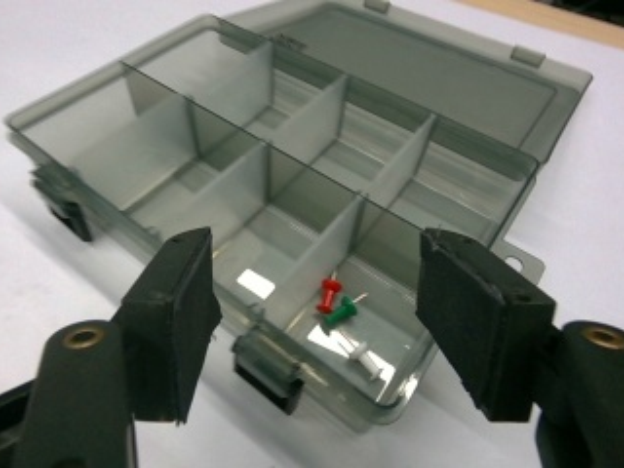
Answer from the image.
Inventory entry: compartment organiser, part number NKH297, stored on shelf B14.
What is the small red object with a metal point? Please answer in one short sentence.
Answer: It is a pushpin.
Find the real distance, not the image one, between the white pushpin at pixel 363,355 and point 299,359. Measure in meters.
Answer: Approximately 0.049m.
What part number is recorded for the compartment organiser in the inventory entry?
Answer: Part number NKH297
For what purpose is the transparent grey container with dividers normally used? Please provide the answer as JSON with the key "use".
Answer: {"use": "storing and sorting small items"}
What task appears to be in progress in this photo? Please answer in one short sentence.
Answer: The gripper appears to be picking up or sorting pushpins in a compartment box.
